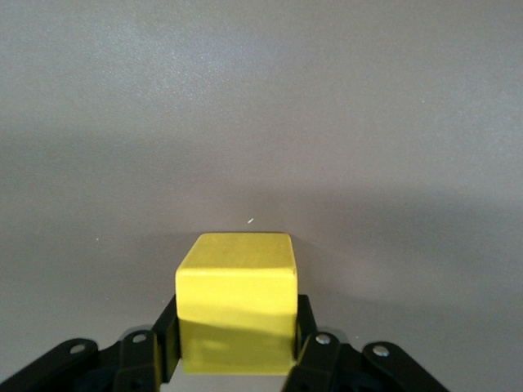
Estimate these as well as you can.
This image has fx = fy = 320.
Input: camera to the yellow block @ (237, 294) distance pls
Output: Maybe 127 millimetres.
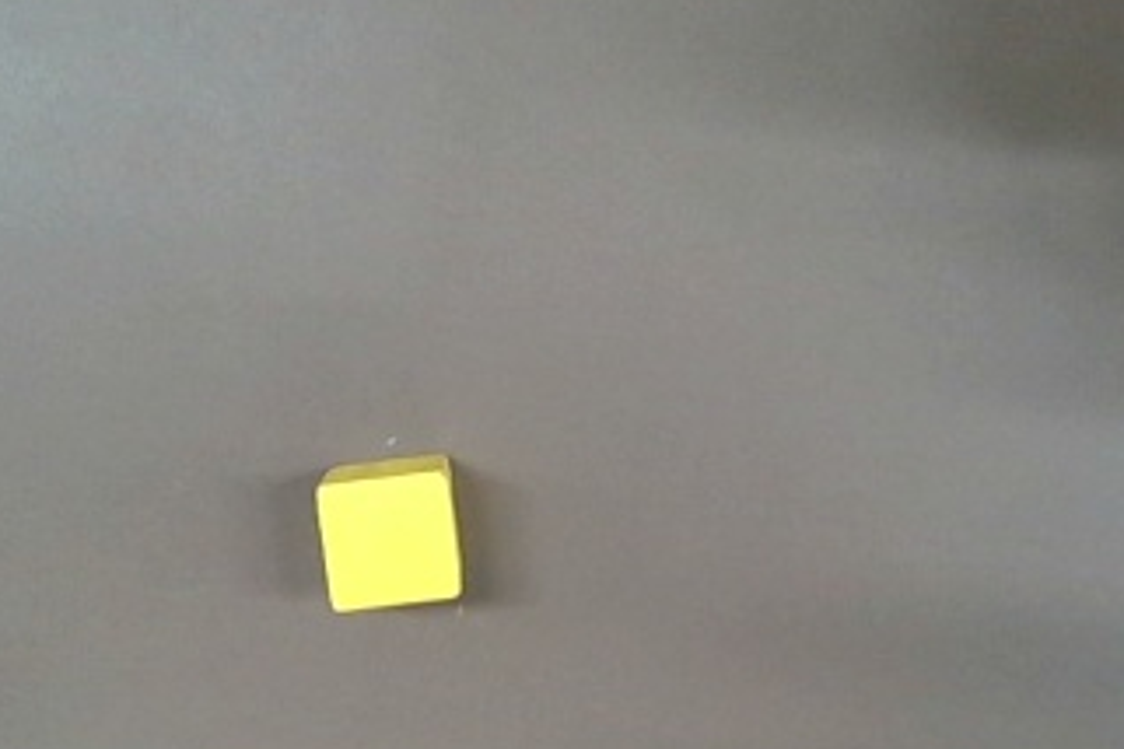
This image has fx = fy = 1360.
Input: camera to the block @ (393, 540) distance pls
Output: Maybe 510 millimetres.
